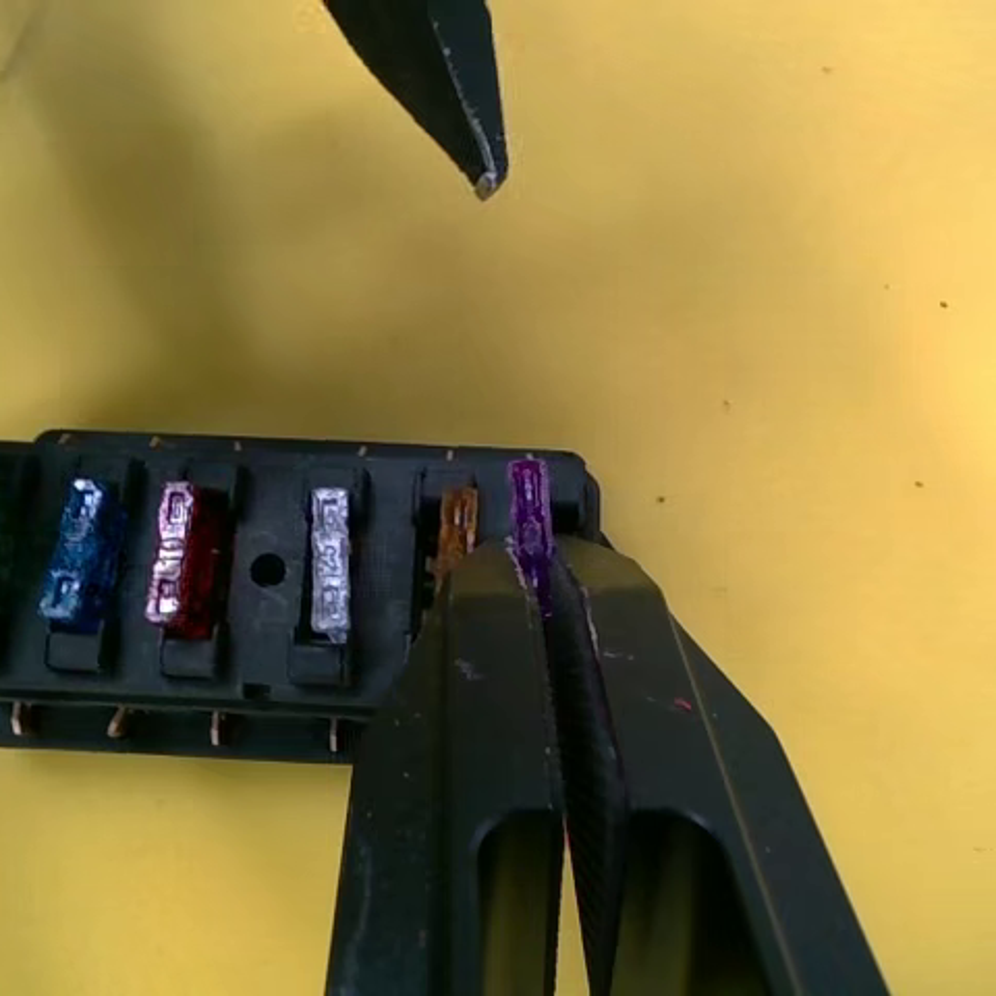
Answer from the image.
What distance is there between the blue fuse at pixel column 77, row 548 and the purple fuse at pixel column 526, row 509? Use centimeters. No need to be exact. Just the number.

6

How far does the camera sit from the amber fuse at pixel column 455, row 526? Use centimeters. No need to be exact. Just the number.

11

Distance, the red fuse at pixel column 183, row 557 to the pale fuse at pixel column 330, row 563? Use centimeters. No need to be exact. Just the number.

2

